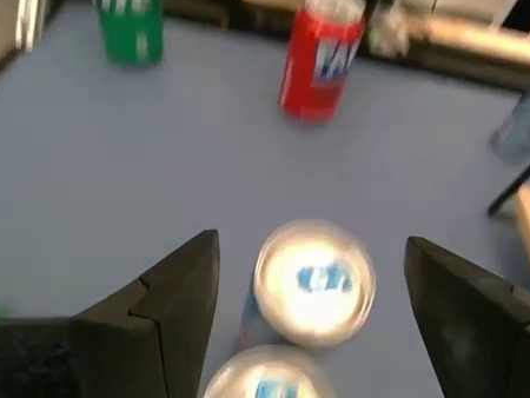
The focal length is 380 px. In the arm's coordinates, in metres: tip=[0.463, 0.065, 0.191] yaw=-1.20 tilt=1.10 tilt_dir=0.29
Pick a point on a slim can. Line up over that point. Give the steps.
Slim can: pixel (312, 292)
Spot straight below the gripper: (287, 325)
Gap right in the image ≈ 0.010 m
Gap up in the image ≈ 0.014 m
Image right, in the arm's axes = (cos(yaw), sin(yaw)) = (cos(-1.20), sin(-1.20)) = (0.362, -0.932)
Image up, in the arm's axes = (-sin(yaw), cos(yaw)) = (0.932, 0.362)
Move = gap right · image right + gap up · image up = 0.010 · (0.362, -0.932) + 0.014 · (0.932, 0.362) = (0.017, -0.004) m
Goal = tip + move = (0.463, 0.065) + (0.017, -0.004) = (0.480, 0.061) m
Length of the move = √(0.017² + (-0.004)²) = 0.017 m
Lined up already (within 0.02 m)? 0.017 < 0.02, so yes
